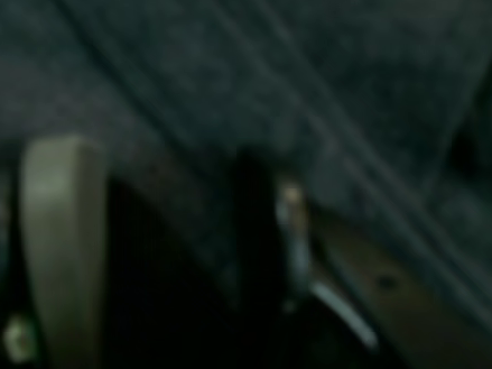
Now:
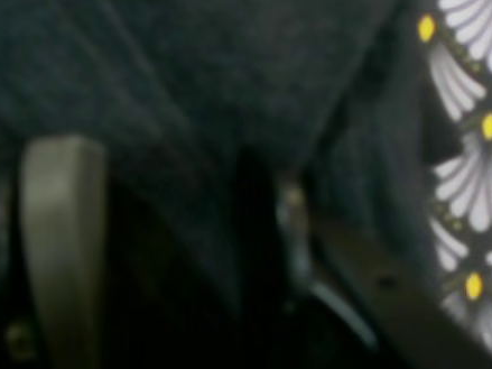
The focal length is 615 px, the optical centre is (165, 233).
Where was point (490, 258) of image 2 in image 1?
out of view
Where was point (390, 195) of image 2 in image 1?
out of view
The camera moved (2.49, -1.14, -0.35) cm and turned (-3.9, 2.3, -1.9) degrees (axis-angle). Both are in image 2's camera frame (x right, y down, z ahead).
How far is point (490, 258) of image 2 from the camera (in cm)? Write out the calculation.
In image 1: out of view, so can't triangulate
Estimated depth ~ 14.9 cm
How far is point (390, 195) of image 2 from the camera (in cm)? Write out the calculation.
In image 1: out of view, so can't triangulate
Estimated depth ~ 11.2 cm
